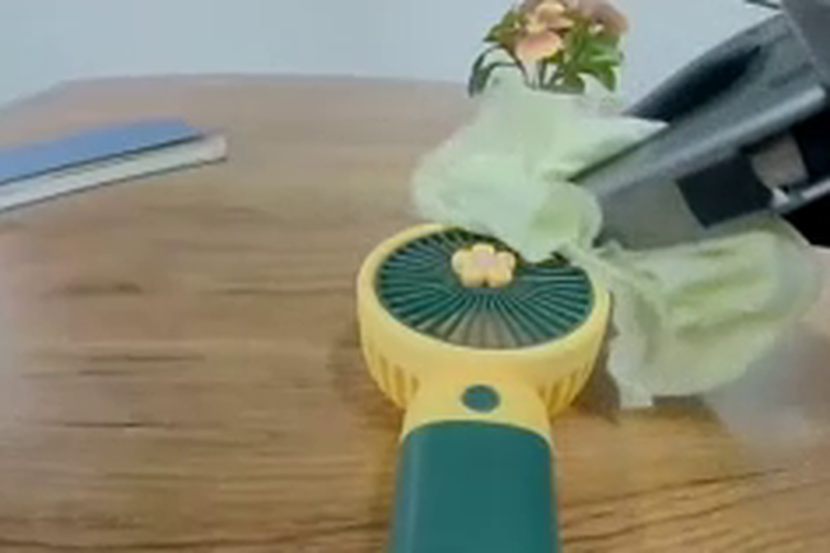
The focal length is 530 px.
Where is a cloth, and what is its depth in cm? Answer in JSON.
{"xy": [712, 306], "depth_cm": 16.7}
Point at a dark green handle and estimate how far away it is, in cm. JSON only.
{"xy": [478, 505], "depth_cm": 10.5}
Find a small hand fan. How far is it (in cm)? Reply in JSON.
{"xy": [478, 337], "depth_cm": 13.1}
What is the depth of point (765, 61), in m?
0.14
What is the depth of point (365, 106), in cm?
60.5
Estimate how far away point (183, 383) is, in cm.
16.9
